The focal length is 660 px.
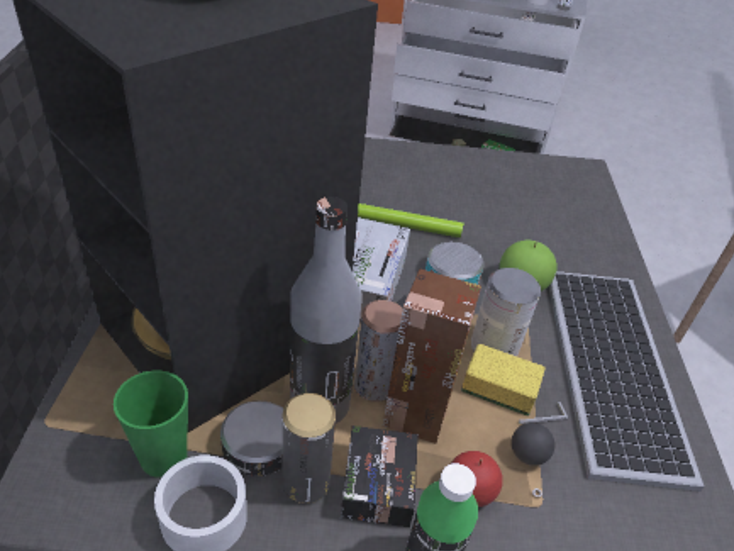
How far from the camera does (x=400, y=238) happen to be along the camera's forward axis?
981 millimetres

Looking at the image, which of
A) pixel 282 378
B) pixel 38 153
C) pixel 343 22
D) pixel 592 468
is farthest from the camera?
pixel 38 153

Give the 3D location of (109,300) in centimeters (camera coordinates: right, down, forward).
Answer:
(-34.5, 3.4, 86.8)

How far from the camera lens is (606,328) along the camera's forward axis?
951 mm

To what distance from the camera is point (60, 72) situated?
66.2 cm

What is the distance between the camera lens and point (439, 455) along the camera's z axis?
0.782 metres

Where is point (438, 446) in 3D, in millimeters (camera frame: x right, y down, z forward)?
(85, 205, 790)

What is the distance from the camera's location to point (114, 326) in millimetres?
879

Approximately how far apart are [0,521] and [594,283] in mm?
845

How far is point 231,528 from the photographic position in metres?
0.653

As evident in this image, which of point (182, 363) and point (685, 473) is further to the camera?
point (685, 473)

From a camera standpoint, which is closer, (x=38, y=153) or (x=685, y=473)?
(x=685, y=473)

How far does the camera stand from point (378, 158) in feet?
4.149

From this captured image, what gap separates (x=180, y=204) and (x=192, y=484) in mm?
325

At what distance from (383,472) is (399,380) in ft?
0.331

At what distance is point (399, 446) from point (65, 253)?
0.741 metres

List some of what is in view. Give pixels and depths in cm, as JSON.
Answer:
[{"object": "box", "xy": [429, 353], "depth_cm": 69.8}, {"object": "can", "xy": [255, 438], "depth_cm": 73.4}]

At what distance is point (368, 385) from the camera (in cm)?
80.9
